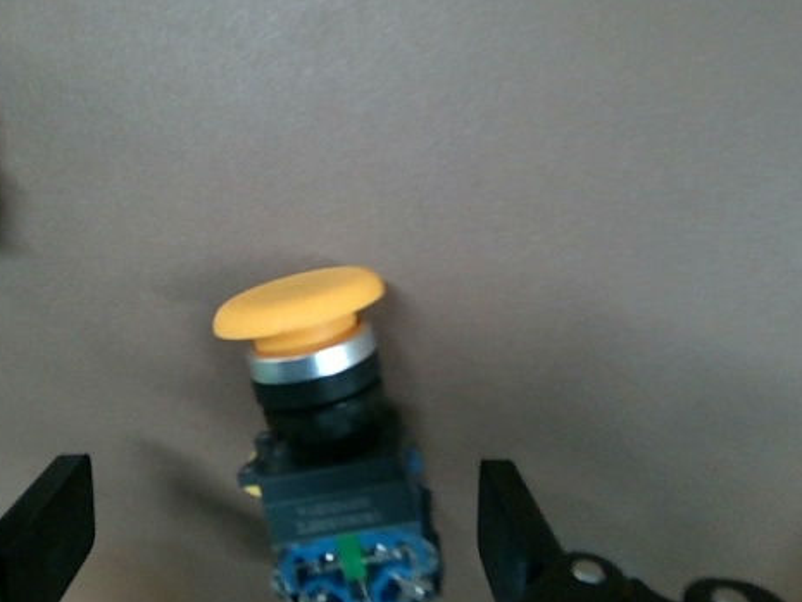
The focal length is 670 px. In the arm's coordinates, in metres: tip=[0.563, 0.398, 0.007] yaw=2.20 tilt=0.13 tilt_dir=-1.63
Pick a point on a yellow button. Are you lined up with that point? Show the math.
Yellow button: pixel (325, 447)
Where the gripper would land: (293, 476)
Error right in the image ≈ 0.010 m
Error up in the image ≈ 0.014 m
Image right, in the arm's axes = (cos(yaw), sin(yaw)) = (cos(2.20), sin(2.20)) = (-0.589, 0.808)
Image up, in the arm's axes = (-sin(yaw), cos(yaw)) = (-0.808, -0.589)
Move = error right × image right + error up × image up = 0.010 × (-0.589, 0.808) + 0.014 × (-0.808, -0.589) = (-0.017, 0.000) m
New position = tip + move = (0.563, 0.398) + (-0.017, 0.000) = (0.546, 0.398) m
Length of the move = √((-0.017)² + 0.000²) = 0.017 m
Lined up (within 0.02 m)? 0.017 < 0.02, so yes
